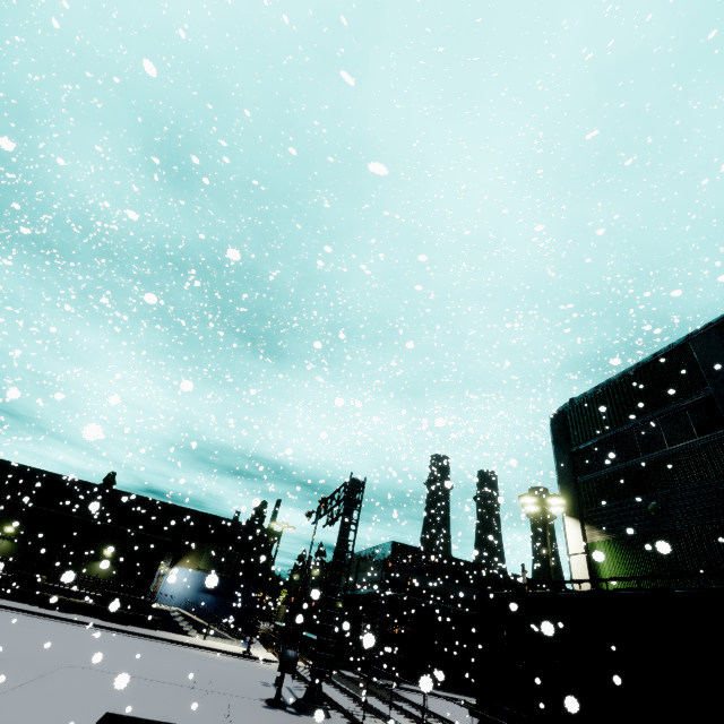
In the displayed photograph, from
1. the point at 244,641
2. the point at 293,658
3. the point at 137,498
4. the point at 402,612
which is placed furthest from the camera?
the point at 137,498

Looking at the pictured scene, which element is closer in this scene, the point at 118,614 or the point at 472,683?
the point at 118,614

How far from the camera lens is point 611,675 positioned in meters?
11.9

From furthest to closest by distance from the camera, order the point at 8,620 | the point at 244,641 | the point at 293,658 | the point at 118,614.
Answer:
the point at 244,641 > the point at 118,614 > the point at 8,620 > the point at 293,658

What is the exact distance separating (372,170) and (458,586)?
4460 cm

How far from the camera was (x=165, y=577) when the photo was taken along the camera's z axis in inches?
1519

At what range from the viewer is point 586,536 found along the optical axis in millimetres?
16859

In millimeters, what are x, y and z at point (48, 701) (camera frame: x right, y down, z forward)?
(-7893, 8547, 9102)

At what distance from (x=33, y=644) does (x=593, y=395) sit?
29359 mm

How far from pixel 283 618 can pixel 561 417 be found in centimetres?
5586

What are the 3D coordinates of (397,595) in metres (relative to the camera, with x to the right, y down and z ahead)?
(3.35, 21.96, 34.03)

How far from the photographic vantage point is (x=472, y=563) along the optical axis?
39.0 meters

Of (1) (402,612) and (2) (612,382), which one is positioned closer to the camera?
(2) (612,382)

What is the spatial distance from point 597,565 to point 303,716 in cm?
1338

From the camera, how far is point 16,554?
30219 millimetres

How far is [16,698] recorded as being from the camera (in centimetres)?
887

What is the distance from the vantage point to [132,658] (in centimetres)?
1797

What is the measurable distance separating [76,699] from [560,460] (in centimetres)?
2122

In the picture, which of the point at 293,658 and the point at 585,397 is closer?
the point at 293,658

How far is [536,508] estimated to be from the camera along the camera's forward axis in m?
19.4

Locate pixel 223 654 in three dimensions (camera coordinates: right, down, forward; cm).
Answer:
(-989, 2086, 2583)

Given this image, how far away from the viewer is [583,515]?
17.4 metres

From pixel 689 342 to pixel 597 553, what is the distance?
13.7 meters
